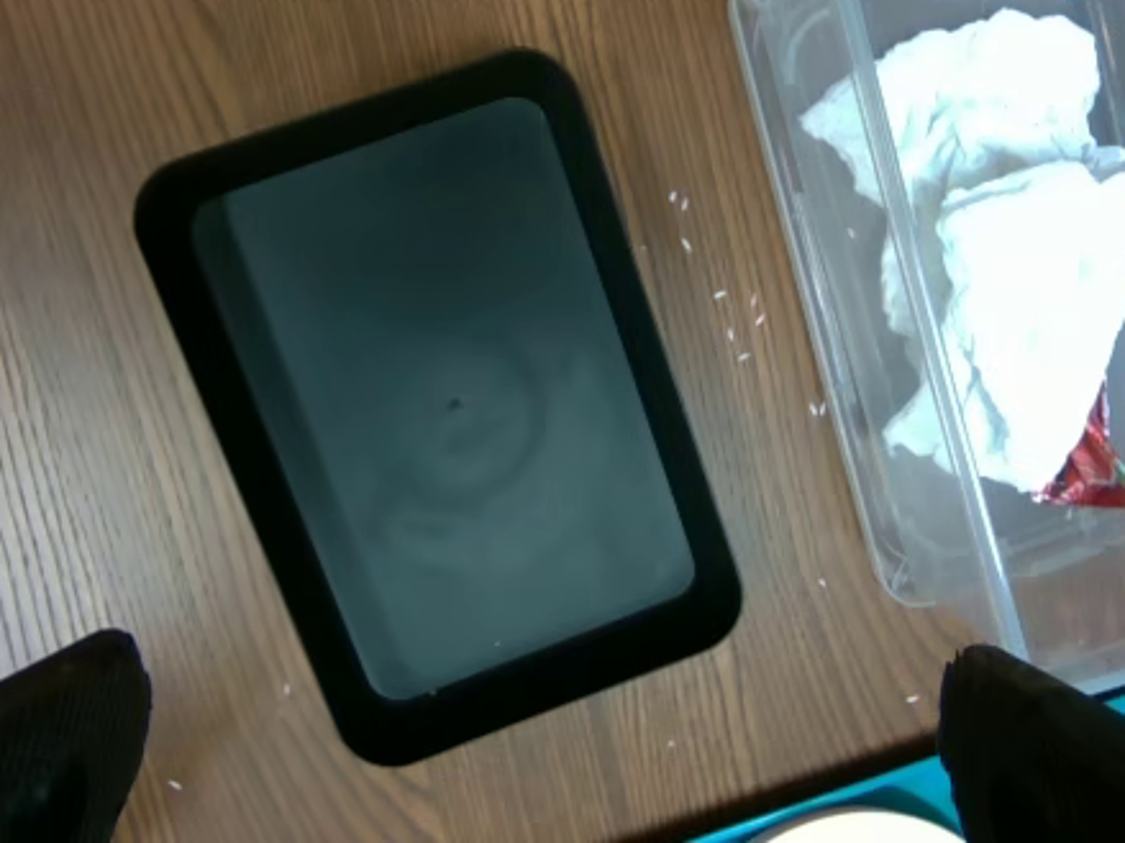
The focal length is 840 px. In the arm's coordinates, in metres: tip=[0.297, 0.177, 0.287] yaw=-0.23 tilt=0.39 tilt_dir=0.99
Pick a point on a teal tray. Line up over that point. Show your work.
Teal tray: pixel (908, 790)
Spot straight below the gripper: (455, 398)
Gap right in the image ≈ 0.232 m
Gap up in the image ≈ -0.203 m
Image right, in the arm's axes = (cos(yaw), sin(yaw)) = (cos(-0.23), sin(-0.23)) = (0.974, -0.228)
Image up, in the arm's axes = (-sin(yaw), cos(yaw)) = (0.228, 0.974)
Move = gap right × image right + gap up × image up = 0.232 × (0.974, -0.228) + (-0.203) × (0.228, 0.974) = (0.180, -0.251) m
Goal = tip + move = (0.297, 0.177) + (0.180, -0.251) = (0.477, -0.074) m
Distance to move = √(0.180² + (-0.251)²) = 0.309 m
Lined up before moving (within 0.02 m)? 0.309 ≥ 0.02, so no
